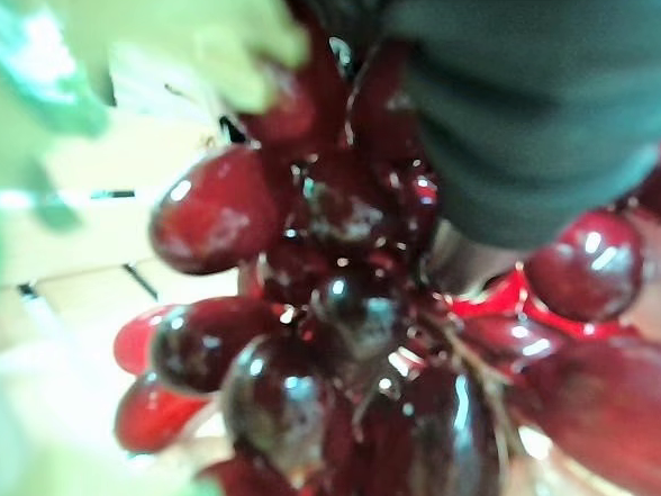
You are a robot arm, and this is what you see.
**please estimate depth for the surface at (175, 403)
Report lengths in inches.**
About 4.9 inches from the camera.

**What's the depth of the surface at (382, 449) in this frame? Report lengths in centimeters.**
Around 8.3 centimeters.

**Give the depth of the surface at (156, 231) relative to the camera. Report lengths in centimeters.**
About 8.5 centimeters.

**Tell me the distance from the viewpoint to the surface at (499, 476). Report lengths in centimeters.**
7.7 centimeters, roughly.

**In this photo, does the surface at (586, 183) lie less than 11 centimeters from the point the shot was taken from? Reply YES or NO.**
YES

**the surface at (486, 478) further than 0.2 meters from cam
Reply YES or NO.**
NO

